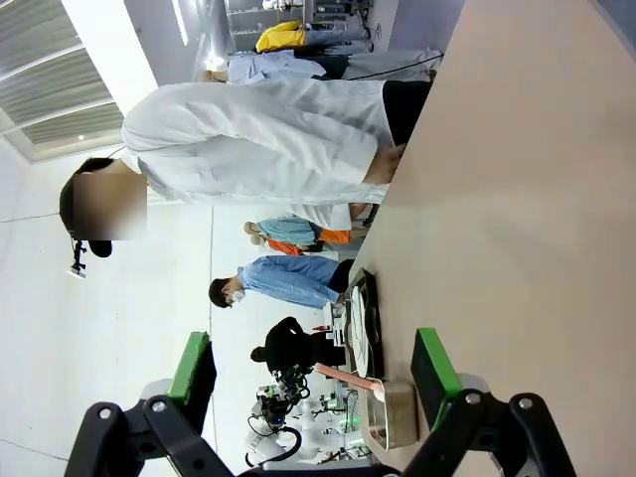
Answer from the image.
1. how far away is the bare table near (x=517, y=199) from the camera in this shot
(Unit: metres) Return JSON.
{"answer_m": 0.268}
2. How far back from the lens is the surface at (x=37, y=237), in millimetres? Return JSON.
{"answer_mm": 4339}
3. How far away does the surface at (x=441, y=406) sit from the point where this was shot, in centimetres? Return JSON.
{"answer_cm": 9.9}
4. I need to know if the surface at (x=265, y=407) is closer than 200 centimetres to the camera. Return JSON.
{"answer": true}
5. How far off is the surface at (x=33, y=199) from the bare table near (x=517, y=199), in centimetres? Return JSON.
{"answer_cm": 625.0}
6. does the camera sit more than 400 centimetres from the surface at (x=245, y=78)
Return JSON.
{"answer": false}
